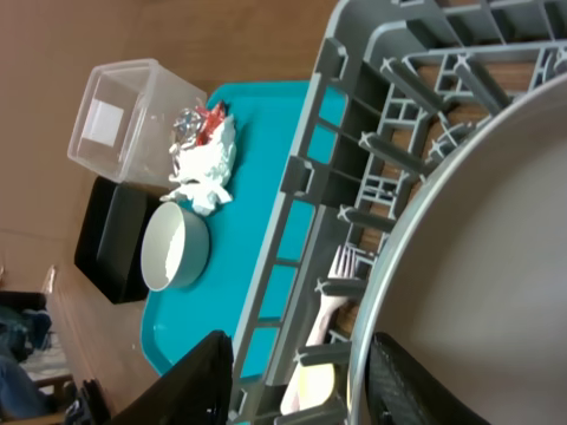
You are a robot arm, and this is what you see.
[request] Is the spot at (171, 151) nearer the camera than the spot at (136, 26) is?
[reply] Yes.
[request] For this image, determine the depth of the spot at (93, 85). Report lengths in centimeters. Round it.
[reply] 76 centimeters.
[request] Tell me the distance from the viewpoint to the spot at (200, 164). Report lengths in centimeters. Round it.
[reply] 50 centimeters.
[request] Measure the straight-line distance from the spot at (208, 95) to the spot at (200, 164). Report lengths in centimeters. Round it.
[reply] 17 centimeters.
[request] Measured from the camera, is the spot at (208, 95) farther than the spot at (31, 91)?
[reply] No.
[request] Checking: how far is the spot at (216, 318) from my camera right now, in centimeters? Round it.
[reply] 48 centimeters.
